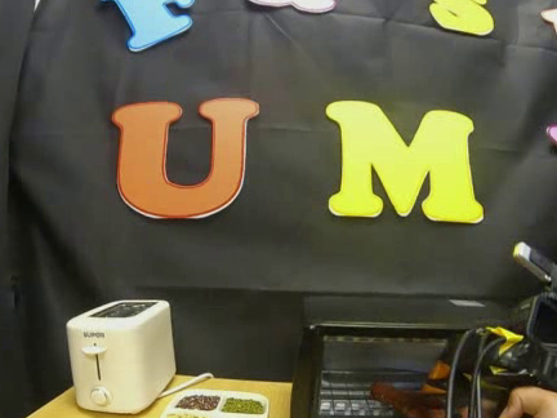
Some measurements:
(1) Report the depth value at the spot at pixel x=543, y=78. A rough figure will do. Tell me briefly.
Solution: From the lens, the spot at pixel x=543, y=78 is about 87 cm away.
(2) From this vantage point, how far off is the spot at pixel x=498, y=192? A rough figure will do. Tell me briefly.
Solution: The range from the camera to the spot at pixel x=498, y=192 is 84 cm.
(3) How far is the spot at pixel x=347, y=392 from where the picture was taken? A rough figure will do. Tell me briefly.
Solution: The estimated depth of the spot at pixel x=347, y=392 from the camera is 51 cm.
(4) please estimate depth for the spot at pixel x=495, y=137
A rough figure will do. Tell me briefly.
Solution: The spot at pixel x=495, y=137 is at a depth of 86 cm.
(5) For this image, determine the depth of the spot at pixel x=304, y=257. A rough figure will do. Tell me briefly.
Solution: Measured from the camera, the spot at pixel x=304, y=257 is 80 cm away.
(6) Determine whether the spot at pixel x=199, y=123 is positioned at a distance of less than 200 cm from the camera. Answer yes or no.
Solution: yes
